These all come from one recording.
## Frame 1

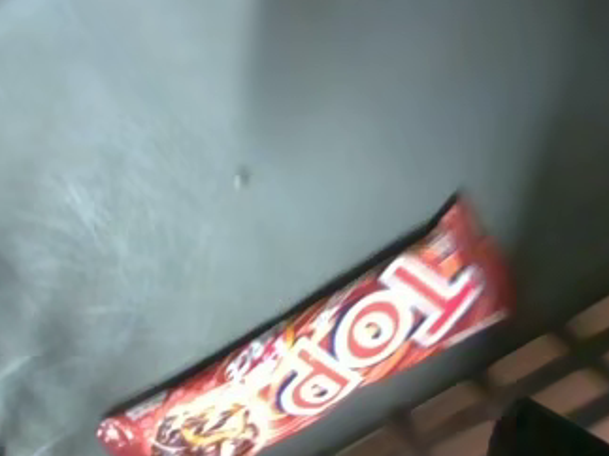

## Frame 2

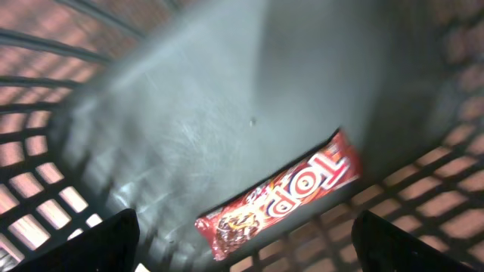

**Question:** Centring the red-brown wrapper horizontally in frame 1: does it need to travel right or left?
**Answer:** left

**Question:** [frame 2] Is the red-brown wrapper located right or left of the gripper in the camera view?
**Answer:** right

